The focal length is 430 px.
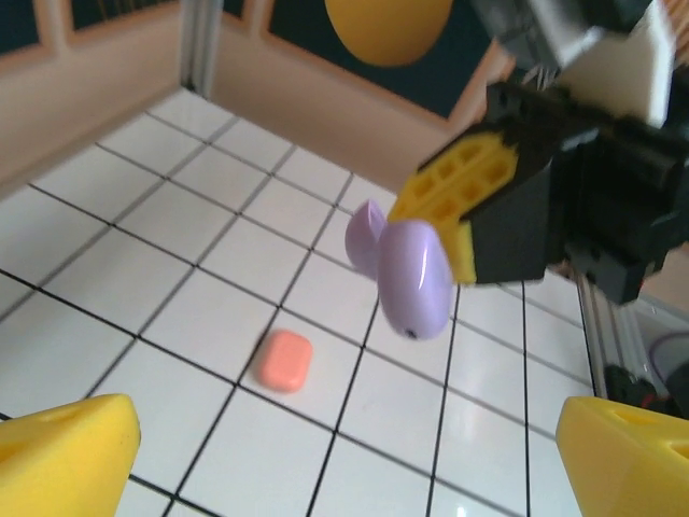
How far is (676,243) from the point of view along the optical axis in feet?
0.514

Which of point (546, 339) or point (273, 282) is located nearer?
point (273, 282)

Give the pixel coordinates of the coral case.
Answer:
(284, 360)

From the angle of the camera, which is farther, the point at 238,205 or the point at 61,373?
the point at 238,205

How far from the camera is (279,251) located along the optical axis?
0.510 m

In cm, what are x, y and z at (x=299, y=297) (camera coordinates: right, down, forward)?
(-4.7, 4.1, 47.5)

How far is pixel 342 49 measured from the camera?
2.060 ft

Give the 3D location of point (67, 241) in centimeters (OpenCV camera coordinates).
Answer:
(-27.5, -1.9, 42.2)

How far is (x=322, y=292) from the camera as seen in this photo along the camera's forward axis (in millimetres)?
491

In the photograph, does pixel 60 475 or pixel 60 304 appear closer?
pixel 60 475

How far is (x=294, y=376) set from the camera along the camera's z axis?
0.391m

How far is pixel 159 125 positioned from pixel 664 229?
0.597 m

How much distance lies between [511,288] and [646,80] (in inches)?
19.81

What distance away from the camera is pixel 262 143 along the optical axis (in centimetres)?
63.8

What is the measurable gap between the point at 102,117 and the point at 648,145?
23.77 inches

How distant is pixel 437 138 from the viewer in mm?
670

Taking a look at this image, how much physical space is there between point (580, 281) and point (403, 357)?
399mm

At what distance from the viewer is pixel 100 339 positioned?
0.372m
